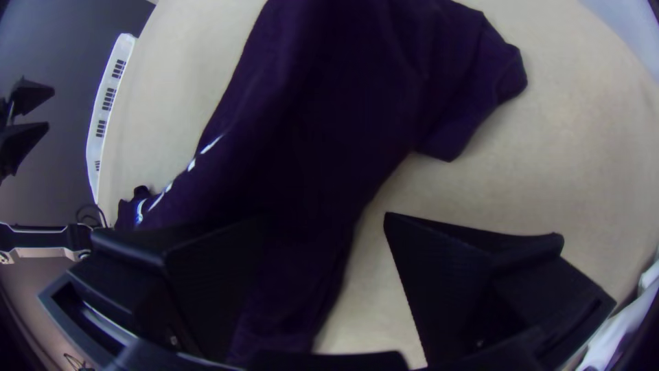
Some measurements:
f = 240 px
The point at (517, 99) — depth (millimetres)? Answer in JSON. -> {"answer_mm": 112}
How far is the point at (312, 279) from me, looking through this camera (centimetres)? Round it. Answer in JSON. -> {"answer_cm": 12}
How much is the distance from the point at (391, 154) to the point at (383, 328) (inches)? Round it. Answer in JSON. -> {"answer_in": 5}
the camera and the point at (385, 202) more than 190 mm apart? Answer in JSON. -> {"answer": false}
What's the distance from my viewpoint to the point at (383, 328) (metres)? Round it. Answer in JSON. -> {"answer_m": 0.13}
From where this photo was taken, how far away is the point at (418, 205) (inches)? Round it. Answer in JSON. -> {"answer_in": 5}
